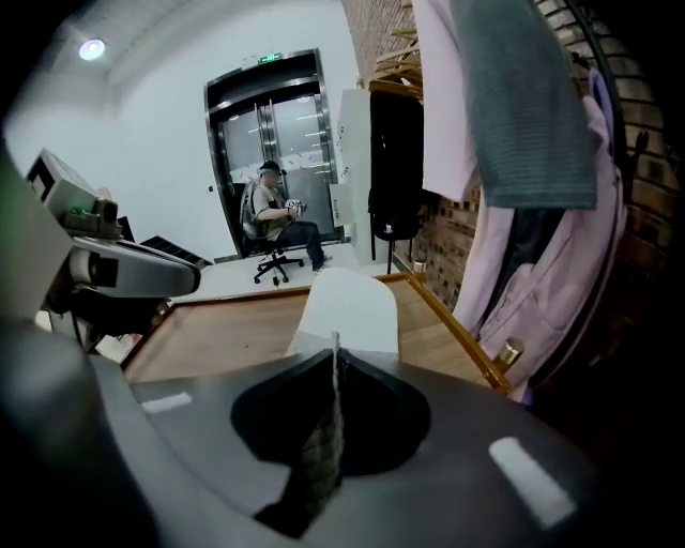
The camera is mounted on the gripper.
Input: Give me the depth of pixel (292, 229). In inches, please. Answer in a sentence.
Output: The estimated depth of pixel (292, 229) from the camera is 66 inches.
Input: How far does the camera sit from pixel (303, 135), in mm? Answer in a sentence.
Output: The estimated depth of pixel (303, 135) from the camera is 2066 millimetres.
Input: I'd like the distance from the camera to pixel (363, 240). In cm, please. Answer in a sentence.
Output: The estimated depth of pixel (363, 240) from the camera is 172 centimetres.
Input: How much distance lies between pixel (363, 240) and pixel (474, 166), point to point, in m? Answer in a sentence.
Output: Taking depth into account, pixel (363, 240) and pixel (474, 166) are 1.58 metres apart.
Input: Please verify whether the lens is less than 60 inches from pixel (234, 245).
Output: No
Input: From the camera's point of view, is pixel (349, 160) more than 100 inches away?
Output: No
